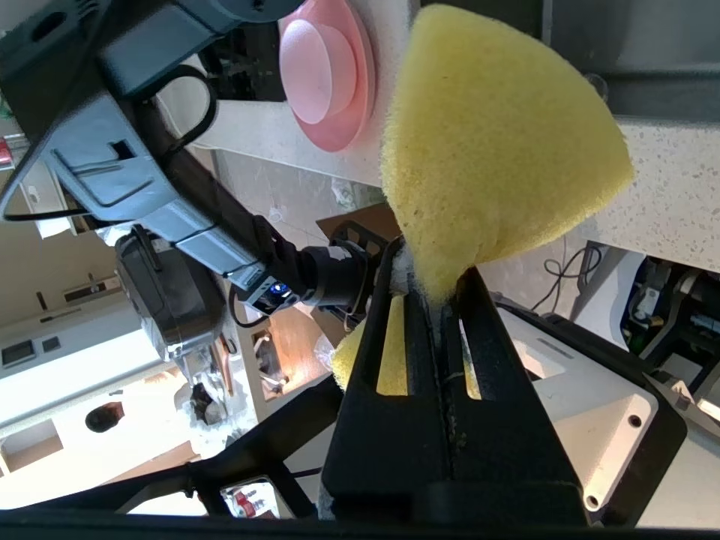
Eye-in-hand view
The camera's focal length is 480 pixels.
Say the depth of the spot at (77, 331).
3120 millimetres
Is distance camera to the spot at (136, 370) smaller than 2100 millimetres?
No
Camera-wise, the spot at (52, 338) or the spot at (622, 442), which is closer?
The spot at (622, 442)
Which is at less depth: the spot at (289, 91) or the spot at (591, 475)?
The spot at (591, 475)
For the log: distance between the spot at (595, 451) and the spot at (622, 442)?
32 millimetres
